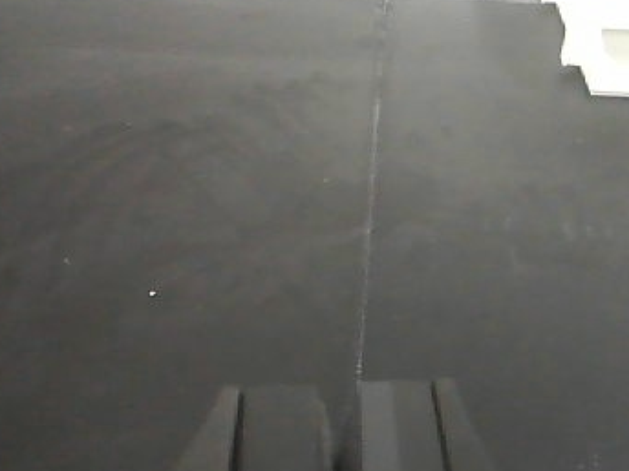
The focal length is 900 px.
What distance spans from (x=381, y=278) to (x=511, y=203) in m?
0.098

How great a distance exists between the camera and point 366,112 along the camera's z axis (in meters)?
0.556

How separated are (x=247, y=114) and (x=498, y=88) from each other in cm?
16.7

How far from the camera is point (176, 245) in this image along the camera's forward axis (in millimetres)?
428

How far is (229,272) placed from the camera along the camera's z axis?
410mm

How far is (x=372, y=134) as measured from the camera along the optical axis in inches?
20.80

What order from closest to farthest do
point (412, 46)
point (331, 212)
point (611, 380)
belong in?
1. point (611, 380)
2. point (331, 212)
3. point (412, 46)

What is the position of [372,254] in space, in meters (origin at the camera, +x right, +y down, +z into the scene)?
(0.027, 0.009, 0.423)

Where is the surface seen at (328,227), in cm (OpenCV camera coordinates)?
(0.7, -0.4, 44.3)

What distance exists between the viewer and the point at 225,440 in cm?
9.8

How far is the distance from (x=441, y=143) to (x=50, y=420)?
280 mm

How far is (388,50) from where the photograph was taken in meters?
0.645

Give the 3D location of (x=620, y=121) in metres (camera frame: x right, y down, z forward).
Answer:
(0.187, -0.070, 0.549)

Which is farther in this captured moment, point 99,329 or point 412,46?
point 412,46

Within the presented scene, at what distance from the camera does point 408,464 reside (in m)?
0.093

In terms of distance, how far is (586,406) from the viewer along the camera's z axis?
34.0cm

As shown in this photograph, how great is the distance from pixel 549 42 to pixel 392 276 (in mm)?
329

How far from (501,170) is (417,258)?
10.2 centimetres

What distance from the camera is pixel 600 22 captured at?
0.536 metres

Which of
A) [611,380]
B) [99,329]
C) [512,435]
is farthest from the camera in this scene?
[99,329]

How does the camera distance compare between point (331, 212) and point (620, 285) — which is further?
point (331, 212)

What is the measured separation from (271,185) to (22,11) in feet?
1.085
